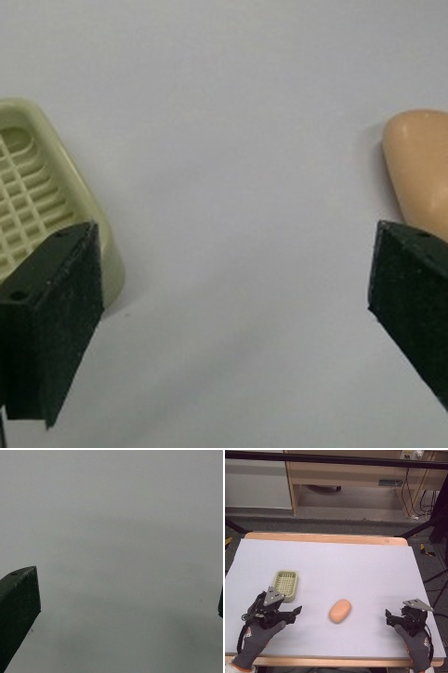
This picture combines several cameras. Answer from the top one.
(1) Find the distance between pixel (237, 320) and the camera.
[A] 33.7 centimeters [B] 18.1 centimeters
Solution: [B] 18.1 centimeters
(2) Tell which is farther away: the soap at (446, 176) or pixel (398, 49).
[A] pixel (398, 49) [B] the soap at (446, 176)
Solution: [A] pixel (398, 49)
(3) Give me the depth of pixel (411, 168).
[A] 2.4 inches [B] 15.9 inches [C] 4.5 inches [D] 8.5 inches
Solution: [D] 8.5 inches
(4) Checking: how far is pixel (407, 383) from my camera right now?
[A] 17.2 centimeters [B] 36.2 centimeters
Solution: [A] 17.2 centimeters
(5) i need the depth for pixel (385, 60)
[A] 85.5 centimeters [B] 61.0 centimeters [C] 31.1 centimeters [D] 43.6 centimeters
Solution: [C] 31.1 centimeters
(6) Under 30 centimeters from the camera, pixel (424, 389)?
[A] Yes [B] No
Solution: [A] Yes
